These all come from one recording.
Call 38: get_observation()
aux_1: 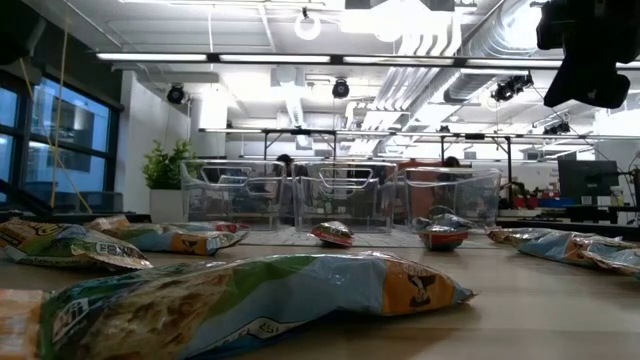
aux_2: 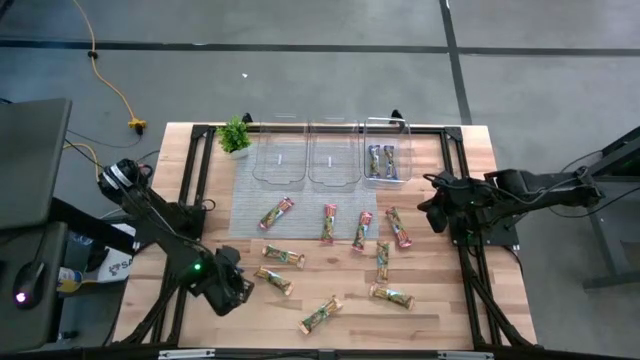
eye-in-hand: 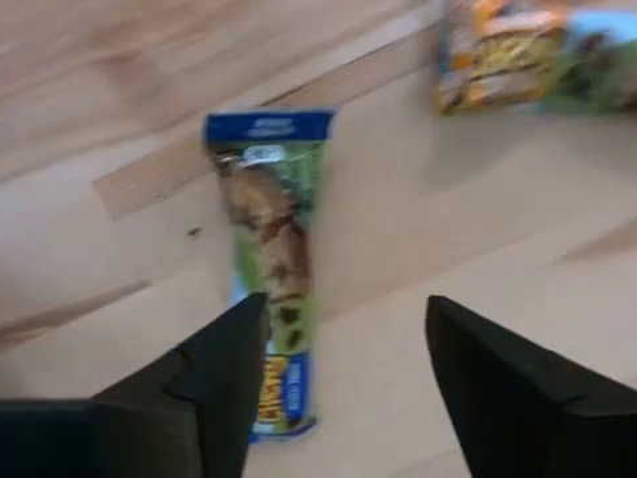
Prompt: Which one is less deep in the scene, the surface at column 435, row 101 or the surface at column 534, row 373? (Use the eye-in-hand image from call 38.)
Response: surface at column 534, row 373

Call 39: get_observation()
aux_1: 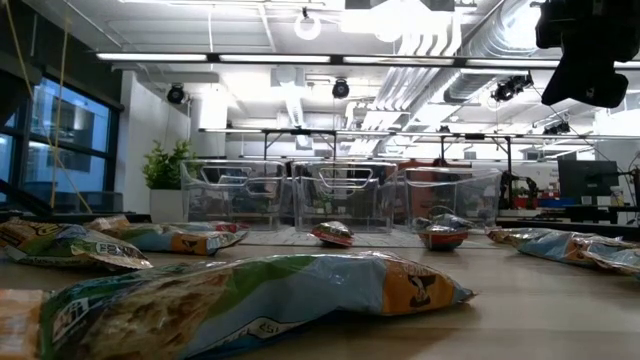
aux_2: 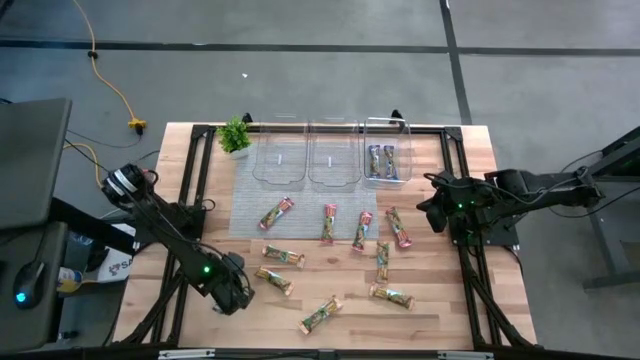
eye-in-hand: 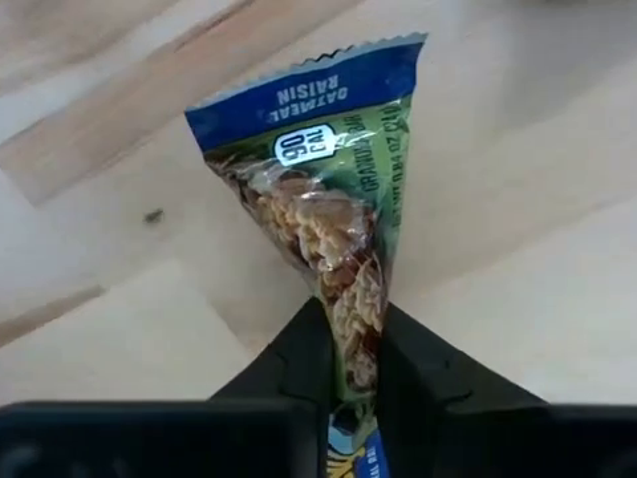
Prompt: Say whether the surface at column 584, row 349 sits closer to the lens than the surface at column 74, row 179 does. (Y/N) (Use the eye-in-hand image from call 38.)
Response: N

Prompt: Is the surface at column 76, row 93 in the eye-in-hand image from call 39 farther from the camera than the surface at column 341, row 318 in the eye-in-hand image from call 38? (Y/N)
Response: N

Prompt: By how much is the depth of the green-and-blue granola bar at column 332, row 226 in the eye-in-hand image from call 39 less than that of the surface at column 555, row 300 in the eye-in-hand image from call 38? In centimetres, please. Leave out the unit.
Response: 9.9

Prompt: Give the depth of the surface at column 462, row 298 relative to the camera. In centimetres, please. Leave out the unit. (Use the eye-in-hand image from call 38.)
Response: 17.7

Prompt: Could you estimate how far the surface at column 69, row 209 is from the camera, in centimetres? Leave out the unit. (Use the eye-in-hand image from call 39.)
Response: 10.5

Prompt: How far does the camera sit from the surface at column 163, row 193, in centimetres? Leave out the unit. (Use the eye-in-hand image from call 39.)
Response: 10.6

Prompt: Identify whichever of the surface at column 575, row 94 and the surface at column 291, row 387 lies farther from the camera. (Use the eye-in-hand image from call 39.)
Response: surface at column 575, row 94

